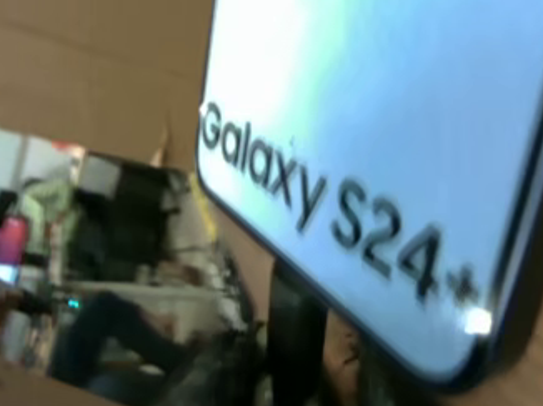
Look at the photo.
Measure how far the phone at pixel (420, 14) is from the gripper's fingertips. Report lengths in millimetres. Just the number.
62
